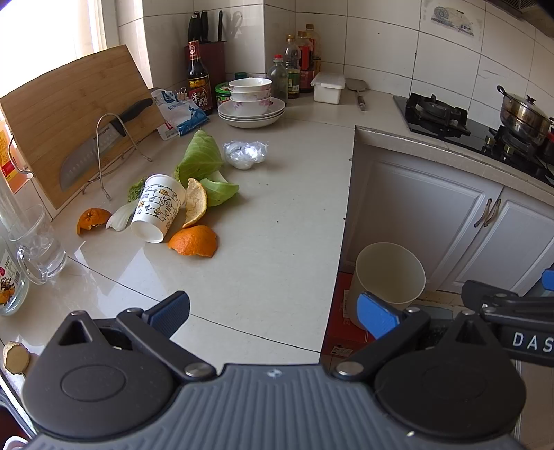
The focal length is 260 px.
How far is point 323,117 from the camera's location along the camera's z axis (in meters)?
0.697

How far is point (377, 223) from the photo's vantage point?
0.946 m

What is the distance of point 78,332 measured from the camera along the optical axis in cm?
7.4

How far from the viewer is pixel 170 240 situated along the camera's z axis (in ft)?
1.121

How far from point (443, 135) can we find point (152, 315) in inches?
34.91

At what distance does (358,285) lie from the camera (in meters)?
0.744

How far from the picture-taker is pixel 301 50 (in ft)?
2.528

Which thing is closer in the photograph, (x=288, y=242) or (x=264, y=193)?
(x=288, y=242)

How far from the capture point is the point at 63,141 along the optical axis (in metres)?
0.333

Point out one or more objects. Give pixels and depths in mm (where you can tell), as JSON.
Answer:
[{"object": "cutting board", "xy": [66, 114], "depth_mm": 331}, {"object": "glass mug", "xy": [36, 246]}, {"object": "pale counter", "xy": [277, 215], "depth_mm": 394}, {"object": "white box", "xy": [329, 87], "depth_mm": 749}, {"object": "tipped paper cup", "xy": [158, 211], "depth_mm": 329}, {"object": "crumpled clear plastic bag", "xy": [245, 154]}]

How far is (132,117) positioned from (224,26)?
0.475 meters

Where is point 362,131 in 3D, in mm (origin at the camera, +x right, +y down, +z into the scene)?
(251, -290, 669)

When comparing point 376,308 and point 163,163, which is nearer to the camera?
point 376,308

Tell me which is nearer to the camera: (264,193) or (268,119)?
(264,193)

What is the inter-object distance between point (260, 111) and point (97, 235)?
1.573 feet

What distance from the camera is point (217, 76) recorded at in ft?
2.338

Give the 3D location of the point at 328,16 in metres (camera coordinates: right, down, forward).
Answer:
(0.239, -0.955, 0.824)

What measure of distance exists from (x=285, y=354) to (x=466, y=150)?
2.644 ft
